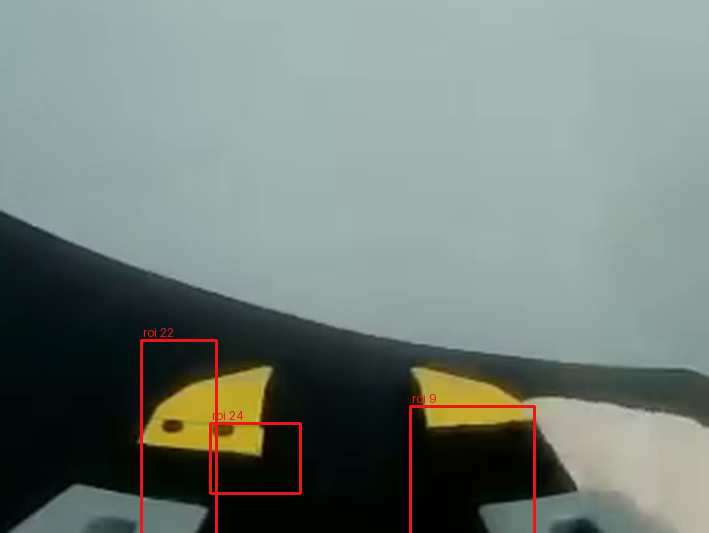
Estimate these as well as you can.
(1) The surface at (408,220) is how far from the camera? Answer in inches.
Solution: 21.5 inches
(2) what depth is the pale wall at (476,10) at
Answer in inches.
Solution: 20.1 inches
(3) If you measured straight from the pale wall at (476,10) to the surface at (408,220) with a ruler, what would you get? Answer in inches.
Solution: 10.1 inches
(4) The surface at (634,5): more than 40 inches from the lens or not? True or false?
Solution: False
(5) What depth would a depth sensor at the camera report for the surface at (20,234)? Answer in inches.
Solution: 16.8 inches
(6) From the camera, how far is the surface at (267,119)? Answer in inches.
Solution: 19.4 inches
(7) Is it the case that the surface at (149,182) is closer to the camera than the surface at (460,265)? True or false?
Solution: True
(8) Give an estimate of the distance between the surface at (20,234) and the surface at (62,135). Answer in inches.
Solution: 4.5 inches
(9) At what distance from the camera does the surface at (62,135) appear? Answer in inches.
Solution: 17.6 inches
